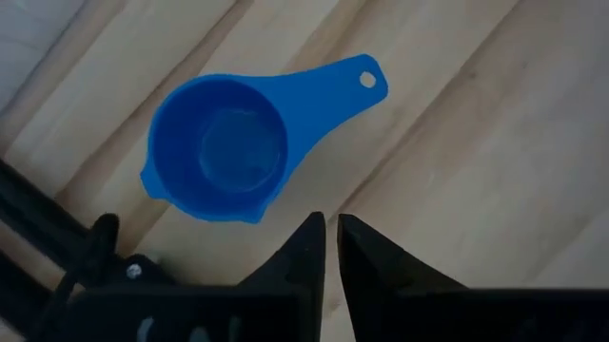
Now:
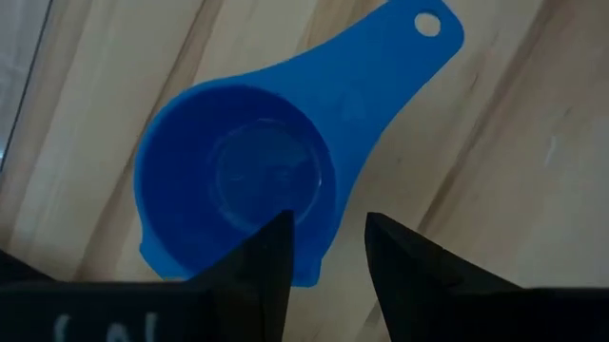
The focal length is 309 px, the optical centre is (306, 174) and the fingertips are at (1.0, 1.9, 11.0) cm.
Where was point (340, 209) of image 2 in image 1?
[285, 178]
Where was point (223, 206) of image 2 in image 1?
[203, 162]
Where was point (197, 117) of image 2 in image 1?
[204, 96]
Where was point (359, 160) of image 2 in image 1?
[303, 152]
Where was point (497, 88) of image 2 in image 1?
[407, 131]
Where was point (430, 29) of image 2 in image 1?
[368, 83]
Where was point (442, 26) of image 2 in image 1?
[376, 83]
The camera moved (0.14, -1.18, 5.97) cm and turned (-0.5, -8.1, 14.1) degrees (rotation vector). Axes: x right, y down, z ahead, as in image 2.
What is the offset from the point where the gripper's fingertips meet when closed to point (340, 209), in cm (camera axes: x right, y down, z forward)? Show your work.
Same point in image 1: (285, 178)
Lens distortion: small
Corrected for the turn = (285, 178) rotated by (0.5, 8.1, -14.1) degrees = (330, 175)
Disparity in y = 175 - 209 = -34 px
Pixels from centre = 175 - 174 = 1 px
Depth = (focal length * move down - pixels from centre * move ahead) / disparity = (309 * (-1.18) - 1 * 5.97) / (-34) = (-364.62 - 5.97) / (-34) = -370.59 / (-34) = 10.9 cm
Right of the camera = (x - centre x) * depth / focal length = (340 - 306) * 10.9 / 309 = 1.2 cm
Down from the camera = (y - centre y) * depth / focal length = (209 - 174) * 10.9 / 309 = 1.2 cm
Offset = (right, down, depth) - fingertips = (1.2, 1.2, 10.9) - (1.0, 1.9, 11.0) = (0.2, -0.7, -0.1) cm
Between the fingers? yes
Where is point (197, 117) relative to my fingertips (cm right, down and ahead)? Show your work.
Same point in image 1: (204, 96)
Lens distortion: small
Corrected for the turn = (204, 96) rotated by (0.5, 8.1, -14.1) degrees = (235, 117)
Disparity in x = 235 - 197 = 38 px
Pixels from centre = 235 - 306 = -71 px
Depth = (focal length * move right - pixels from centre * move ahead) / disparity = (309 * 0.14 - (-71) * 5.97) / 38 = (43.26 - (-423.87)) / 38 = 467.13 / 38 = 12.3 cm
Right of the camera = (x - centre x) * depth / focal length = (197 - 306) * 12.3 / 309 = -4.3 cm
Down from the camera = (y - centre y) * depth / focal length = (117 - 174) * 12.3 / 309 = -2.3 cm
Offset = (right, down, depth) - fingertips = (-4.3, -2.3, 12.3) - (1.0, 1.9, 11.0) = (-5.3, -4.2, 1.3) cm
Between the fingers? no
